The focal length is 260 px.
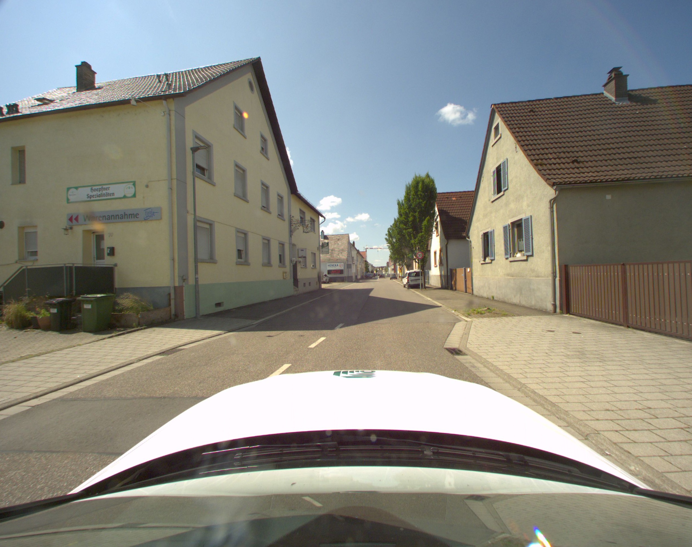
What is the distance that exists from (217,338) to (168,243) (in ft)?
15.0

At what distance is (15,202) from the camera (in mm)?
10301

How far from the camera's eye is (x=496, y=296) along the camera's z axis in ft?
42.0

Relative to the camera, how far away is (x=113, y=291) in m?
9.41

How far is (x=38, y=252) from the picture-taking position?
10333mm

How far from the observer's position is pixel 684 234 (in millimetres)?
8018

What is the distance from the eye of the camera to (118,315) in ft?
26.4

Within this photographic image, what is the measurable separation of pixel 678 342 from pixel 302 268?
20.6 meters

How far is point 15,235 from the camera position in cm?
1030

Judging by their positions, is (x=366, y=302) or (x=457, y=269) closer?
(x=366, y=302)

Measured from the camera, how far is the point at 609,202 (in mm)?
8236

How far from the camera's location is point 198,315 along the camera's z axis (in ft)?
31.8

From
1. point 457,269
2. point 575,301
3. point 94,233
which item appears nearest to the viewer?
point 575,301

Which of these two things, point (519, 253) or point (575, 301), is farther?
point (519, 253)

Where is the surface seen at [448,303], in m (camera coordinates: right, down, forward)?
(4.77, 1.49, 12.63)

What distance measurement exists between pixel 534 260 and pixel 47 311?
1631cm

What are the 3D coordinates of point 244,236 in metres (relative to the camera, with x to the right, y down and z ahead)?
(-5.69, -1.87, 13.84)

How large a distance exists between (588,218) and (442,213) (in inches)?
599

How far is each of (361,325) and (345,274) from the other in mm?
39532

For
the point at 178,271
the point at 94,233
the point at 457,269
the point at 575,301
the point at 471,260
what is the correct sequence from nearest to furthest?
the point at 575,301 < the point at 178,271 < the point at 94,233 < the point at 471,260 < the point at 457,269

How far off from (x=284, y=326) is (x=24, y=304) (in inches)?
337

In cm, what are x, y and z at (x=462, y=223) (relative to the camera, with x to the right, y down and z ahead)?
(956, -412, 2215)

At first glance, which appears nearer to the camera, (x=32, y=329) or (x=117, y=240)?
(x=32, y=329)
